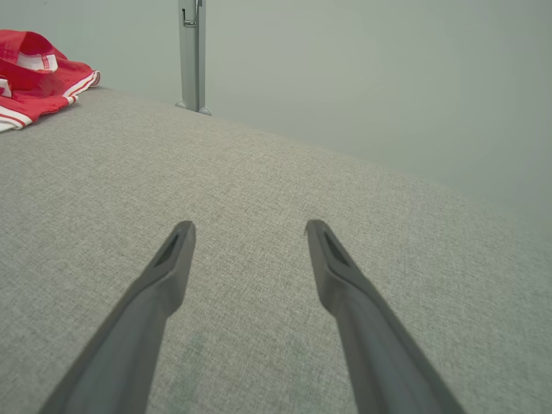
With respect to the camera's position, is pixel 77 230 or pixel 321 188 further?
pixel 321 188

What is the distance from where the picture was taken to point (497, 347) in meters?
0.154

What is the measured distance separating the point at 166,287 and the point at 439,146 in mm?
590

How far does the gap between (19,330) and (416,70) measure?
598 millimetres

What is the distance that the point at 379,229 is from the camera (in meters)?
0.214

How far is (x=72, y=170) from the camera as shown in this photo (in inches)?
8.17

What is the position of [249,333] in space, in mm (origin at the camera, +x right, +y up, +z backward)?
(-12, -60, -135)

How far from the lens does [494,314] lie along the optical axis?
6.74 inches

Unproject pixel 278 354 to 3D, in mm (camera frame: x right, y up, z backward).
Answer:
(1, -67, -130)

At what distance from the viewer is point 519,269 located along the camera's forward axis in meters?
0.207

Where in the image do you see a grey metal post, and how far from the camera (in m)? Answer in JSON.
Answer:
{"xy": [189, 57], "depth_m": 0.642}

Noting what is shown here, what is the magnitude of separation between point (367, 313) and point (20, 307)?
15.7cm

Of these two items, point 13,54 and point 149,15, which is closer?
point 13,54

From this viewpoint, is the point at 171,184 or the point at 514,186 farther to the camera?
the point at 514,186

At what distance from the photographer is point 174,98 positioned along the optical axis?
719 mm

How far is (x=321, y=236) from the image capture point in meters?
0.096

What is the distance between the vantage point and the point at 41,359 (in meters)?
0.110

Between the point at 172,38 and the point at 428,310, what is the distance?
72.5 centimetres
